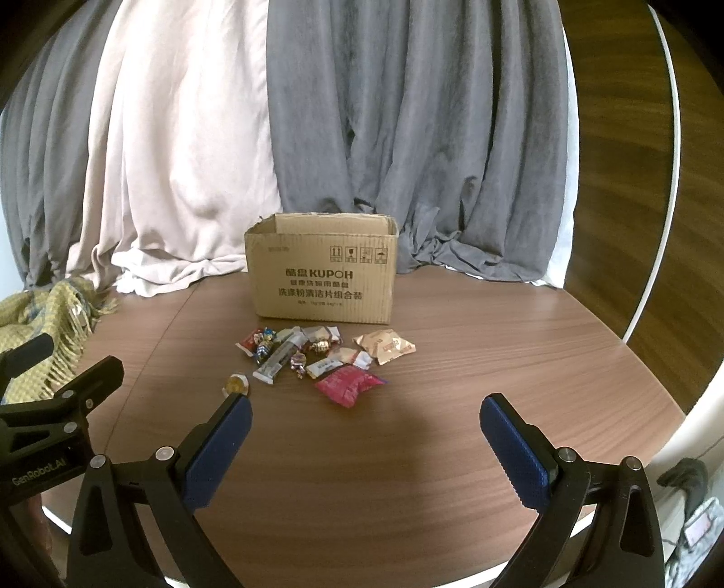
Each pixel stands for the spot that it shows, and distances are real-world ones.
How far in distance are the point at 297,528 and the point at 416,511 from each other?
0.364 ft

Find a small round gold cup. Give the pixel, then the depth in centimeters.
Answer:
(235, 385), 32.0 centimeters

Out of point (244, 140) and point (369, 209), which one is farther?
point (369, 209)

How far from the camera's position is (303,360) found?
14.33 inches

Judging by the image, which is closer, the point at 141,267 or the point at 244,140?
the point at 244,140

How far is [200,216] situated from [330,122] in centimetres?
36.1

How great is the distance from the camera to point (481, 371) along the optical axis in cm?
37.1

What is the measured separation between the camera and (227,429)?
8.1 centimetres

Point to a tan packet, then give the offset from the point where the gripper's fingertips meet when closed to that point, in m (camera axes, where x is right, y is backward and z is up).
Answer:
(383, 346), offset (0.023, -0.234, -0.011)

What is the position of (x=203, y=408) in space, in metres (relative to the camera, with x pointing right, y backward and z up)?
(-0.204, -0.292, -0.123)

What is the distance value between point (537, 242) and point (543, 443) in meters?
0.647

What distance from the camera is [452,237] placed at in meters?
0.669

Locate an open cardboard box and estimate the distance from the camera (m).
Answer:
(323, 276), 0.411 m

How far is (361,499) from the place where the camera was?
21.9 centimetres

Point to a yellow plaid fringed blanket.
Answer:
(49,324)

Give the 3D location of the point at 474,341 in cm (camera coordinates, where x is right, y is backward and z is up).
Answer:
(17.9, -43.1, -5.0)

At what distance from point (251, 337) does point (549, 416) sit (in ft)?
1.437

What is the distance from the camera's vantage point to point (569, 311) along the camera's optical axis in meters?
0.524

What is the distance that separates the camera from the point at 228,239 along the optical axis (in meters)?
0.604

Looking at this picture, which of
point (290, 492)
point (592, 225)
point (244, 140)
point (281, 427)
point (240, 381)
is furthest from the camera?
point (592, 225)

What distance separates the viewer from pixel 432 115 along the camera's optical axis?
0.478 metres

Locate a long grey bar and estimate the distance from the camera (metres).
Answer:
(279, 356), 0.364 metres

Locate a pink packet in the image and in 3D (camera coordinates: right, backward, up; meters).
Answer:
(347, 385), at (-0.021, -0.313, -0.086)
